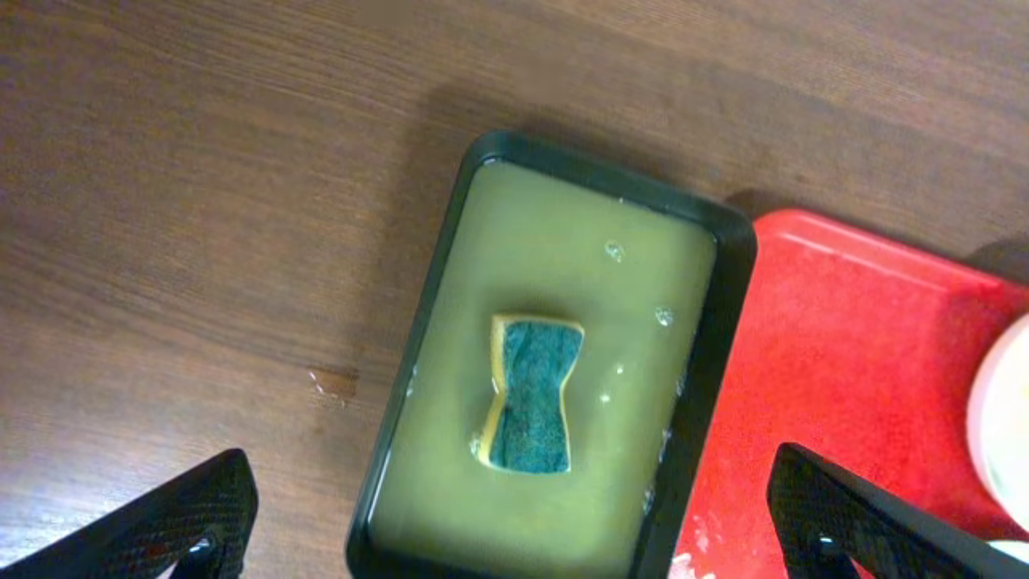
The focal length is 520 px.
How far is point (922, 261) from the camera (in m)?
0.37
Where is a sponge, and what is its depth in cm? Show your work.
Position in the image: (534, 343)
Edge pixels: (522, 472), (539, 317)
Apparent size = √((539 - 522)² + (472 - 317)²) = 156 px
Real size ≈ 9.2 cm
Distance = focal length · real size / apparent size = 520 · 9.2 / 156 = 30.7 cm
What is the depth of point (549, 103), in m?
0.35
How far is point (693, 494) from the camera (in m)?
0.35
